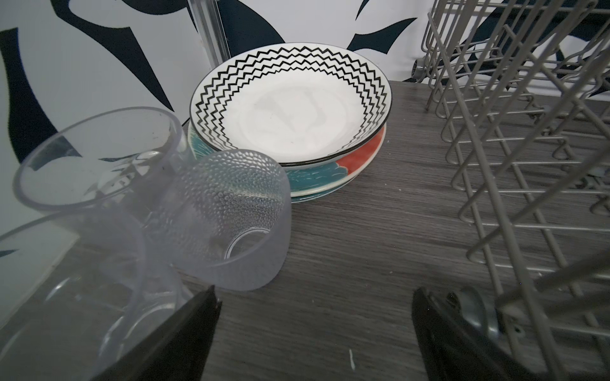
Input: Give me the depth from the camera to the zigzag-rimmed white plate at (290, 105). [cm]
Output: 26.7 cm
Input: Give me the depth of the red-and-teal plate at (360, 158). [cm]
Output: 18.0 cm
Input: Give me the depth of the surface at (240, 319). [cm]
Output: 14.8 cm
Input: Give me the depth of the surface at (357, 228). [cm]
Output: 19.1 cm
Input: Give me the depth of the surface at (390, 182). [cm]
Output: 22.5 cm
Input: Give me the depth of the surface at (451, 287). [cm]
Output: 16.2 cm
